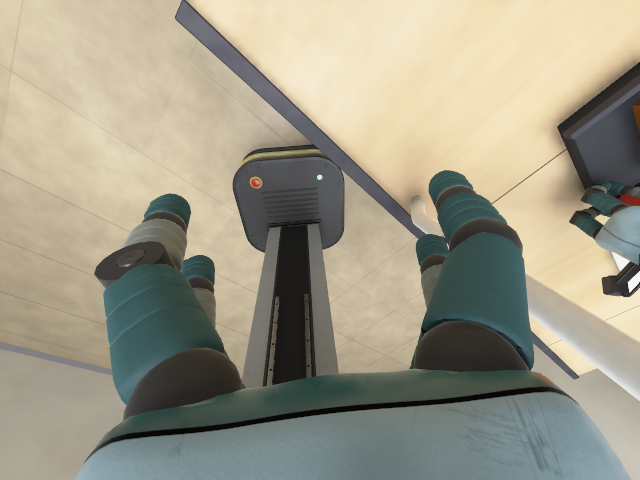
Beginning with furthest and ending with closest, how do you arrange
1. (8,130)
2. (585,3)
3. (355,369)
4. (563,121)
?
1. (355,369)
2. (8,130)
3. (563,121)
4. (585,3)

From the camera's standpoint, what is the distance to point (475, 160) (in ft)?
1.167

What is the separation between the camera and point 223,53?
0.258 metres

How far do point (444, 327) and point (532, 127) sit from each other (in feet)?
1.420

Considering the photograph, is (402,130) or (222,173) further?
(222,173)

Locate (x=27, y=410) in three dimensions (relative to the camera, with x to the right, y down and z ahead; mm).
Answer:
(-2022, 1178, 1649)

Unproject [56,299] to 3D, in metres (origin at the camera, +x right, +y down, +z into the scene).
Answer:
(-1.663, 0.375, 1.506)

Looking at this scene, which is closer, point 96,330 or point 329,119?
point 329,119

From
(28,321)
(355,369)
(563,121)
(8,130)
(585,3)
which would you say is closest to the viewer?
(585,3)

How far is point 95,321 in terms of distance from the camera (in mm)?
1649

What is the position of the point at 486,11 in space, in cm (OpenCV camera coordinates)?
(18.1, -24.8, 25.9)

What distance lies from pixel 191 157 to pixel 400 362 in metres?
2.385

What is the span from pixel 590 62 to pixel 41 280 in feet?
7.606

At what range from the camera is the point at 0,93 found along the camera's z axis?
0.891 meters

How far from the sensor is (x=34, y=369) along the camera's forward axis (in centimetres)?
178.7

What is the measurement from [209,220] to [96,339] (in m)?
1.446

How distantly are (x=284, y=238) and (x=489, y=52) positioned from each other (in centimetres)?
76.7

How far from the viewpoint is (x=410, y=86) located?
0.295m

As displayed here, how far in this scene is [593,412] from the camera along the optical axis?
1.706 metres

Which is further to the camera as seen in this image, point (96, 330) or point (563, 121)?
point (96, 330)

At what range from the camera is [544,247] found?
46.9 centimetres

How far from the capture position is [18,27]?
794 millimetres

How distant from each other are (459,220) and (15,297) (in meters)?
2.403
